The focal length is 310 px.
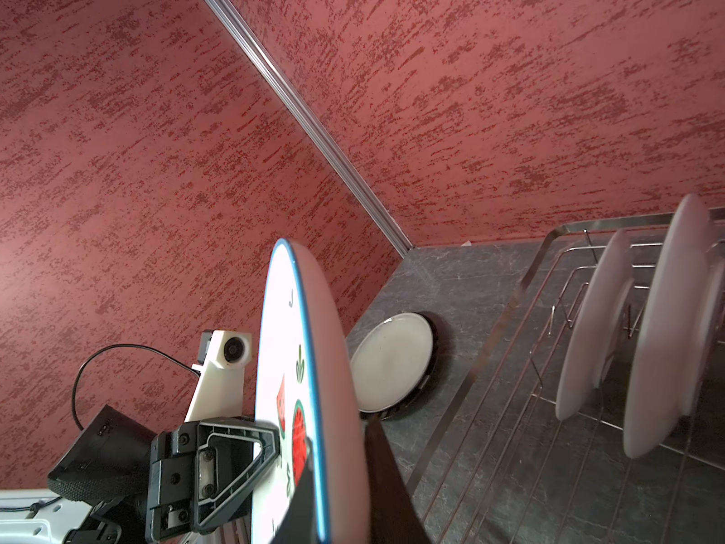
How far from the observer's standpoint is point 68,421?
56.9cm

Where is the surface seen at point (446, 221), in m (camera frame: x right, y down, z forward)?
(0.205, -0.119, 0.765)

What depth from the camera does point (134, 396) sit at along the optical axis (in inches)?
24.60

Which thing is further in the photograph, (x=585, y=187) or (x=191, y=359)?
(x=191, y=359)

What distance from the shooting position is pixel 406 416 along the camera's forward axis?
516mm

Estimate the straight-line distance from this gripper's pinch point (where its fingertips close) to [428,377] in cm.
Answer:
44.2

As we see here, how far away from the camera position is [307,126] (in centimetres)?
78.8

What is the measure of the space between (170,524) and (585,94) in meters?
0.592

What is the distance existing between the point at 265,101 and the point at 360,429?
0.841 meters

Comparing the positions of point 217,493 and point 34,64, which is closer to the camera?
point 217,493

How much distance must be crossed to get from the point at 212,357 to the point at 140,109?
0.627 m

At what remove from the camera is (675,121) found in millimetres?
371

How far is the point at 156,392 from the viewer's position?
0.644 meters

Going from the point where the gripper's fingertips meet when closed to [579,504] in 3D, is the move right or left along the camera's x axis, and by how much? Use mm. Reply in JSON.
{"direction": "right", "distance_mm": 215}

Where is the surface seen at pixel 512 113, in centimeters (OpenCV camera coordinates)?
(22.6, -22.6, 47.2)

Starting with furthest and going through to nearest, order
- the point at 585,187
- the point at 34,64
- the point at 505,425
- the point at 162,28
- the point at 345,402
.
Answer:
the point at 162,28, the point at 34,64, the point at 585,187, the point at 505,425, the point at 345,402

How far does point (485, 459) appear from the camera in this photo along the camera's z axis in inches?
15.55

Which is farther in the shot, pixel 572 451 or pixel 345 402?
pixel 572 451

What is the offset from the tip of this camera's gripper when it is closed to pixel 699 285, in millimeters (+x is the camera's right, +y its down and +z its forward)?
(225, -40, 116)

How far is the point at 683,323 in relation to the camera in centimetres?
20.5

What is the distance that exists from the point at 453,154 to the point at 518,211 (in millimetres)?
164

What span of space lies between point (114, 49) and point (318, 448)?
86.1cm

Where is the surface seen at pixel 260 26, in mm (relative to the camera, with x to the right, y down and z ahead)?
(-231, -518, 663)

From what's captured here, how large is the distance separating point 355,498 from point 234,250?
0.728 meters

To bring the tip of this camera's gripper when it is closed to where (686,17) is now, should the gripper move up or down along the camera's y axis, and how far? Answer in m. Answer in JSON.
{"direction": "up", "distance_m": 0.278}

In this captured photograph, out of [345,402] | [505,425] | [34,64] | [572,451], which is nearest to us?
[345,402]

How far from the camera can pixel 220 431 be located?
225mm
